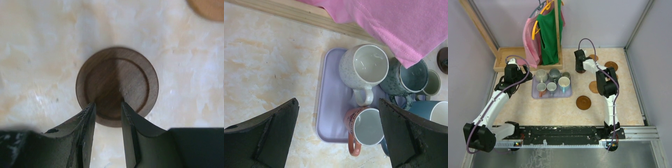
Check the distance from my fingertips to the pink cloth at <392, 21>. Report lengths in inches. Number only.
3.8
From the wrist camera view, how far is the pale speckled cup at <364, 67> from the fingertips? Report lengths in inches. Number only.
7.8
